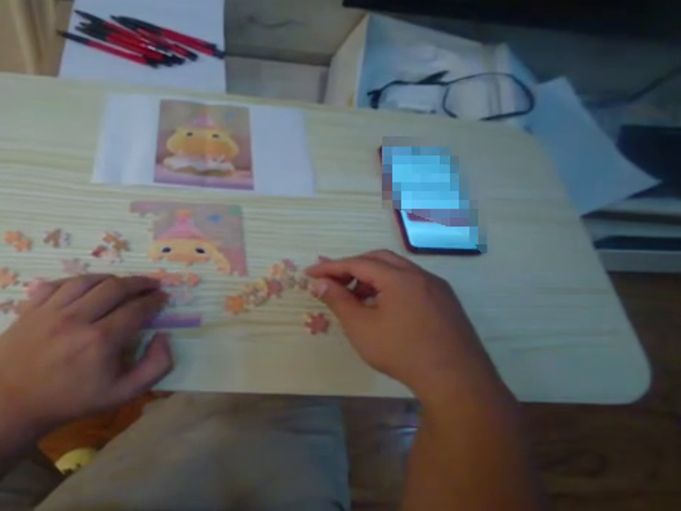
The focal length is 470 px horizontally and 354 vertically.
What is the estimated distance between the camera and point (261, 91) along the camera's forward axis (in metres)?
0.831

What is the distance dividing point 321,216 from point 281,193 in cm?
4.8

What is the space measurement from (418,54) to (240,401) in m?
0.795

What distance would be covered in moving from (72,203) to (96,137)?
97mm

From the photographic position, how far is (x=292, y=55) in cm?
88.0

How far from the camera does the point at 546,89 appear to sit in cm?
94.4

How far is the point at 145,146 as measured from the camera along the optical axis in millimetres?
412

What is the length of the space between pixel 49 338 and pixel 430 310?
239 millimetres

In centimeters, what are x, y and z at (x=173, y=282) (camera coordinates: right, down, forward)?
(-13.2, 3.0, 36.4)

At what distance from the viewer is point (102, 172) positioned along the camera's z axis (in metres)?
0.384

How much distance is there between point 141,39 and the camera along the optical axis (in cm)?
55.0

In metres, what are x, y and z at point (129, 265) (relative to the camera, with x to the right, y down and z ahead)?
(-0.167, 0.012, 0.353)

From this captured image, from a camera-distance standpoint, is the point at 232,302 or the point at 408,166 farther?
the point at 408,166

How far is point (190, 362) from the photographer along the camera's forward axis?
0.345 meters

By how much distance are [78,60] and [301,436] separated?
2.086 ft

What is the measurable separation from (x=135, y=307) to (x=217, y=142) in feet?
0.811

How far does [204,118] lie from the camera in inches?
17.96

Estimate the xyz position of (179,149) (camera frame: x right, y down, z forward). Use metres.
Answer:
(-0.150, -0.136, 0.426)

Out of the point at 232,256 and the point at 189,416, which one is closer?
the point at 232,256

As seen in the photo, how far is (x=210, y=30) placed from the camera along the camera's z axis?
0.597 m

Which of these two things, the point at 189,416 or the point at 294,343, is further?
the point at 189,416
